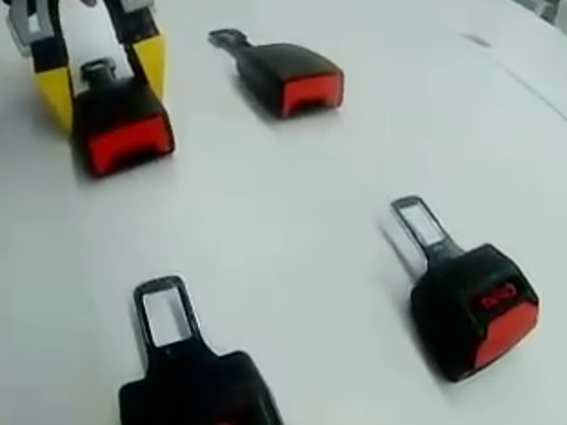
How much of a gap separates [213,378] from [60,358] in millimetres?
67

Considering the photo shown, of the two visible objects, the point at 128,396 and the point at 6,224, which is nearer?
the point at 128,396

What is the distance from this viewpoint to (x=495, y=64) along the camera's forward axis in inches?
16.41

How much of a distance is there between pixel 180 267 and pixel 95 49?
0.931 ft

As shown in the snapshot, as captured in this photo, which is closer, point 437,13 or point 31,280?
point 31,280

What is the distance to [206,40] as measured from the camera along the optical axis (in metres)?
0.337

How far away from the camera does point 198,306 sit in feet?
0.497

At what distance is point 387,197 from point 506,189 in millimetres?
100

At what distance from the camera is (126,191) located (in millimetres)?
193

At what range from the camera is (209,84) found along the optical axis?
276mm

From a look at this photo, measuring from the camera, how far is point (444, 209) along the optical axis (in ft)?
0.687

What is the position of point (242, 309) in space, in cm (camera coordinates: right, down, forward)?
(-1.6, 4.0, 15.3)

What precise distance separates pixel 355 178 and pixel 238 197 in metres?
0.067

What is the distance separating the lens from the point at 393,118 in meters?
0.268

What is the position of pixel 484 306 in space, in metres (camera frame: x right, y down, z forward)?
(0.082, 0.032, 0.135)

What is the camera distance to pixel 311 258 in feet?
0.572

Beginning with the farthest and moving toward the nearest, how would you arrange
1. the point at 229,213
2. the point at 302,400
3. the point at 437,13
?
the point at 437,13 > the point at 229,213 > the point at 302,400

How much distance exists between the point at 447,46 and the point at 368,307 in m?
0.400

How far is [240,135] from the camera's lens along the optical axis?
23.3 centimetres

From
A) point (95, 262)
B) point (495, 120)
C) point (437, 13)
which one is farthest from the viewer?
point (437, 13)

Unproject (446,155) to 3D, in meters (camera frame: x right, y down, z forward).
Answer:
(0.113, -0.042, 0.247)

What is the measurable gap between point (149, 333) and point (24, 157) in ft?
0.535
